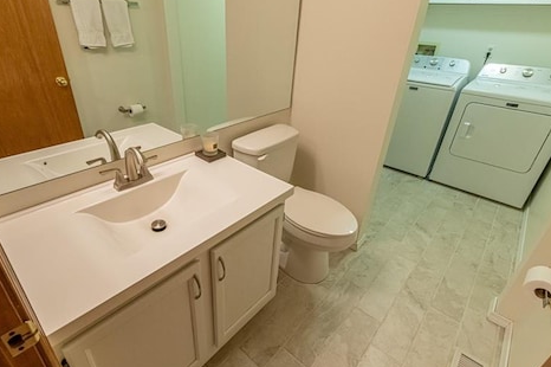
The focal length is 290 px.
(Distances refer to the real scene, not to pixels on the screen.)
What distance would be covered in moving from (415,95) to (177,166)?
2.46 meters

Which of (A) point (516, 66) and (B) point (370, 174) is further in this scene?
(A) point (516, 66)

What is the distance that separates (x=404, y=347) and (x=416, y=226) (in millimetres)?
1144

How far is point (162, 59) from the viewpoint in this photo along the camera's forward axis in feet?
4.37

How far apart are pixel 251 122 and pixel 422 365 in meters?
1.58

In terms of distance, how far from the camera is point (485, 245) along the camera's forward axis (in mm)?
2346

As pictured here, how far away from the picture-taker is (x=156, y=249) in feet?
2.94

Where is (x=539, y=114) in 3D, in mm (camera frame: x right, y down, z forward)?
(2031, -539, 2418)

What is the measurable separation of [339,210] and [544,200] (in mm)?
1504

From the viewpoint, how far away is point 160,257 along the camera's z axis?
0.87 m

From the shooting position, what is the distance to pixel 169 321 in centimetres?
99

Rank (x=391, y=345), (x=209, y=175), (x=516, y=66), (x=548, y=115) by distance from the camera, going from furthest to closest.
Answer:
(x=516, y=66) > (x=548, y=115) > (x=391, y=345) > (x=209, y=175)

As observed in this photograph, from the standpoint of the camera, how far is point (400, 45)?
1.53 metres

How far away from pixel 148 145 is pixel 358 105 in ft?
3.97

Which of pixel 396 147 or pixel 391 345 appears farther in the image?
pixel 396 147

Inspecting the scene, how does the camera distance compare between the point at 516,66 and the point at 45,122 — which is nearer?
the point at 45,122

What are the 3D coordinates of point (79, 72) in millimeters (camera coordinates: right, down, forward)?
(-766, -432, 1092)

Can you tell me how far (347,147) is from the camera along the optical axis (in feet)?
6.37

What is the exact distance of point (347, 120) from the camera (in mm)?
1864

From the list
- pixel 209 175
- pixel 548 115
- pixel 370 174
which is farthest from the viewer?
pixel 548 115

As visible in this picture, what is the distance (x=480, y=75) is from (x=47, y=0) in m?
3.39

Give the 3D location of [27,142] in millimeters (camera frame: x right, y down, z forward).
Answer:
(-889, -147, 993)

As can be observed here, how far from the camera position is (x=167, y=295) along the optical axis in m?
0.93
